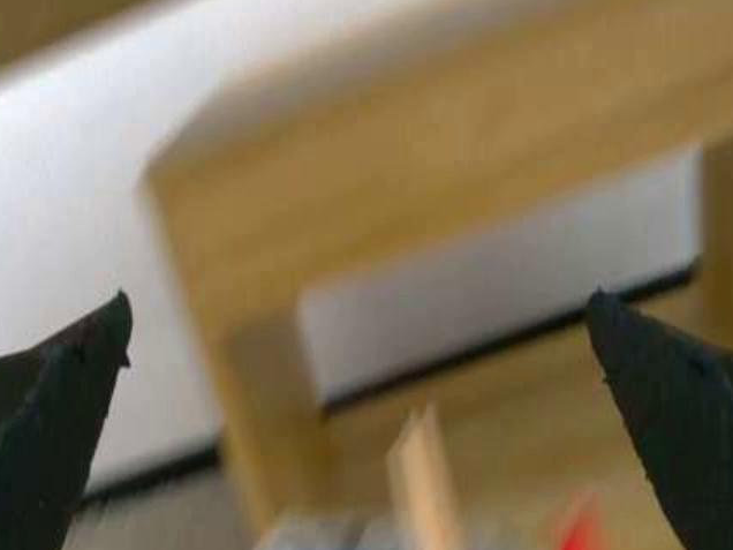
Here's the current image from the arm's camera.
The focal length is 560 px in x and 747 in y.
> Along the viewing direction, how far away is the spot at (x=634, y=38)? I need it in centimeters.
The spot at (x=634, y=38) sits about 37.0 cm away.
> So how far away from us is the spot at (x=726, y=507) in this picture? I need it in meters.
I'd say 0.089 m.
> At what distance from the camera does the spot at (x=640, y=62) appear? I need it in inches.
Depth: 14.7 in.
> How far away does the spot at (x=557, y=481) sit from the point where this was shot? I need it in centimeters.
Its depth is about 59.0 cm.
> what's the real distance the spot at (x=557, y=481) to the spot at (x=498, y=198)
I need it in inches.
It comes to 12.0 in.
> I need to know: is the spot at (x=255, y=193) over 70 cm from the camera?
No.
